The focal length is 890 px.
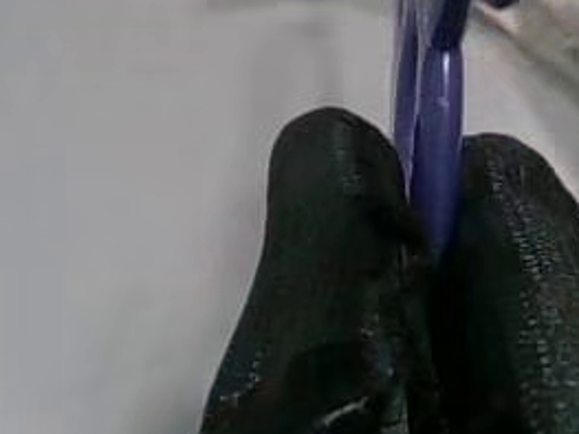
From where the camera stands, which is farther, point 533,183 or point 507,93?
point 507,93

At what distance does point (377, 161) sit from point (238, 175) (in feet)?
0.604

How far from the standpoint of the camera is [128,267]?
0.236 meters

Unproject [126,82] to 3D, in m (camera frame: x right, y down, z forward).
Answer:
(-0.055, -0.046, 0.302)

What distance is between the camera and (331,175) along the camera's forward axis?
0.078 meters

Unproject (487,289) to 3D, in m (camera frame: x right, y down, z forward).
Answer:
(0.016, 0.006, 0.071)

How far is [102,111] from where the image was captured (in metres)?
0.290

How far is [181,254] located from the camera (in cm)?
23.9

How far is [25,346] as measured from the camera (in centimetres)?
21.9

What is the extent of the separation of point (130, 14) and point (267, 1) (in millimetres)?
53

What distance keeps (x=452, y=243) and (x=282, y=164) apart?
0.056 feet

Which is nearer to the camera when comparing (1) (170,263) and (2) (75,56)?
(1) (170,263)

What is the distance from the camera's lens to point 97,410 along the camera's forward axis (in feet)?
0.670

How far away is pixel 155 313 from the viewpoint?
0.224 m

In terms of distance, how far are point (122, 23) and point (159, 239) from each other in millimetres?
122

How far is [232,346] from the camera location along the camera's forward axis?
0.070 metres

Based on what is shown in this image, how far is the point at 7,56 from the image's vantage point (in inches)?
12.55

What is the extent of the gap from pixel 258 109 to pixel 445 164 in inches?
8.14

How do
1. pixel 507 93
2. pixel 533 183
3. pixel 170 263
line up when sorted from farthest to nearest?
1. pixel 507 93
2. pixel 170 263
3. pixel 533 183

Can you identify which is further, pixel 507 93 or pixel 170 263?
pixel 507 93

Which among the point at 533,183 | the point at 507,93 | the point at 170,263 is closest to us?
the point at 533,183

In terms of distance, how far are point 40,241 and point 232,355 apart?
0.187m

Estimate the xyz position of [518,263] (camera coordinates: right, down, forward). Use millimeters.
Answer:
(18, 4, 71)
